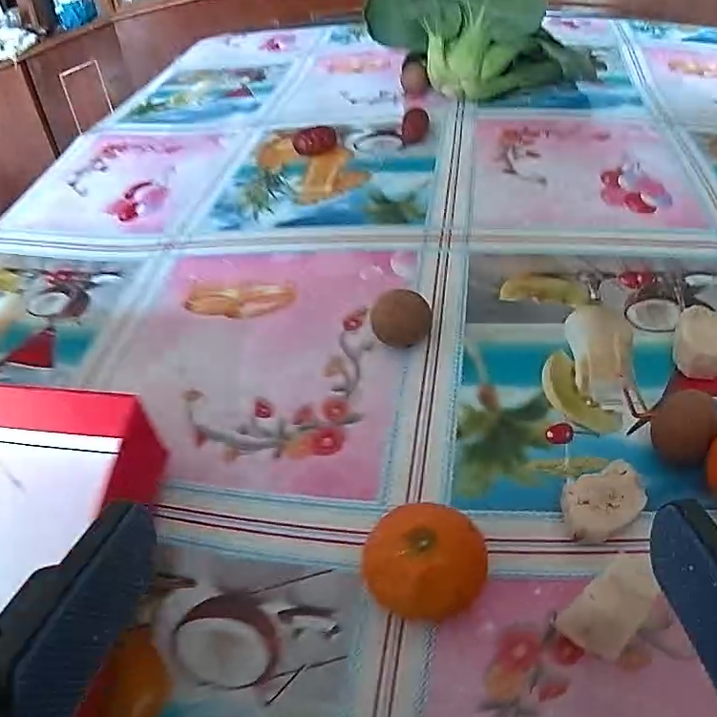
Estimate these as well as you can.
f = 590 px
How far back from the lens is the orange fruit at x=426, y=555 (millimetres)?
134 mm

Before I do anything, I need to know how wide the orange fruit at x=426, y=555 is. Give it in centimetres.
3 cm

